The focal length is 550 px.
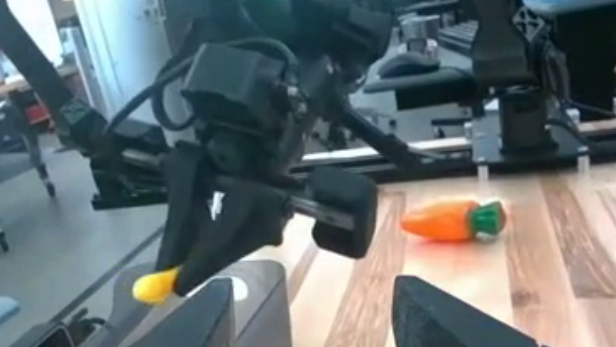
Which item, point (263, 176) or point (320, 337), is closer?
point (263, 176)

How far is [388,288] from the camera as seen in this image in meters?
0.47

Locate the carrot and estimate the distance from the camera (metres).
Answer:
(451,217), 0.521 metres

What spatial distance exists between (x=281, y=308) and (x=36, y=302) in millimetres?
2590

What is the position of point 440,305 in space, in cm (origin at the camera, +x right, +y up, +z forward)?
(2.1, -2.2, 9.1)

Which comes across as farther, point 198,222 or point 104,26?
point 104,26

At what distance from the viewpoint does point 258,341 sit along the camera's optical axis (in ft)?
1.02

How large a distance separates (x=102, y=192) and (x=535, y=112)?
2.043 feet

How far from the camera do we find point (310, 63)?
0.38 metres

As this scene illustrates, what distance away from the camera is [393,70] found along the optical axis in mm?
1095

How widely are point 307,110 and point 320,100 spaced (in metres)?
0.04

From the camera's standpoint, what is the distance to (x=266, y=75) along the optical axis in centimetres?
30.6

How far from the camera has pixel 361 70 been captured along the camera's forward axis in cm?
41.8

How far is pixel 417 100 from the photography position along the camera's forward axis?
1.06 m

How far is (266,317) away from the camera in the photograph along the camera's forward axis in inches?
12.77

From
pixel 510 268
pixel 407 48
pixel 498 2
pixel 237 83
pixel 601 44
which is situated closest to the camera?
pixel 237 83

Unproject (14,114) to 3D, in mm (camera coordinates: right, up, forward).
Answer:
(-2117, 429, 3814)

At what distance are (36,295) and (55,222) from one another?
1.21 m
